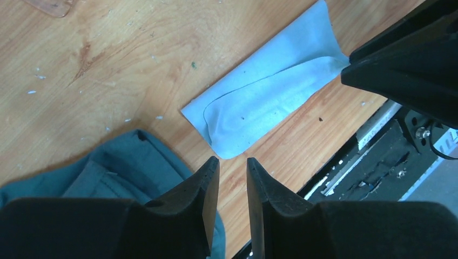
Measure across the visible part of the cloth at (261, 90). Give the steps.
Real size ≈ 13.5 cm
Edges: (203, 137), (333, 34)
Size in pixels = √((333 - 203)² + (137 - 34)²) = 166 px
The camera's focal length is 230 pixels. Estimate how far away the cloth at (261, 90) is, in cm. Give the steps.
Depth = focal length × real size / size in pixels = 230 × 13.5 / 166 = 18.7 cm
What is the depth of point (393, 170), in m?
0.263
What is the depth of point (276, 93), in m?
0.188
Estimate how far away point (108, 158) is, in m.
0.149
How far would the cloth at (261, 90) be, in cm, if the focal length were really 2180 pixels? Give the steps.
Depth = focal length × real size / size in pixels = 2180 × 13.5 / 166 = 177.3 cm
